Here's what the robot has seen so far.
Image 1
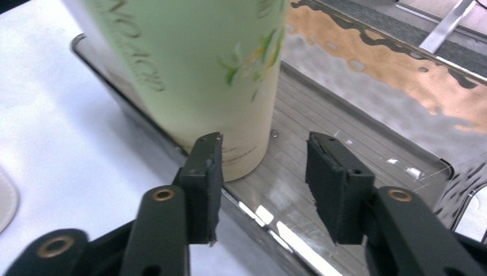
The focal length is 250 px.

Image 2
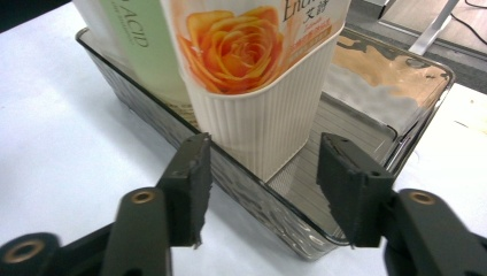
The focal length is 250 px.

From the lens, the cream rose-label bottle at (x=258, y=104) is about 11.9 centimetres away.
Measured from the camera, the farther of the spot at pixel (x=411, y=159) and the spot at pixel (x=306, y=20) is the spot at pixel (x=411, y=159).
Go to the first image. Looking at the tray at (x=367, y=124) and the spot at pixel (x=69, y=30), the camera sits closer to the tray at (x=367, y=124).
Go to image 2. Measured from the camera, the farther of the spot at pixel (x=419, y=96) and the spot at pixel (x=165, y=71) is the spot at pixel (x=419, y=96).
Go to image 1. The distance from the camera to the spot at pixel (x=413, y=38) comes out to 117.6 centimetres.
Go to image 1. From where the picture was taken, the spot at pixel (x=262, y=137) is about 16.2 centimetres away.
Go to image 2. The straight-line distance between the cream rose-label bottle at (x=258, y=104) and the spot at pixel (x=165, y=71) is 7.0 centimetres.
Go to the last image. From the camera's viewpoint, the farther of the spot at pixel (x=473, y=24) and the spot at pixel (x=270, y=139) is the spot at pixel (x=473, y=24).
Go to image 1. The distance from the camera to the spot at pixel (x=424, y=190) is 19.1 centimetres.
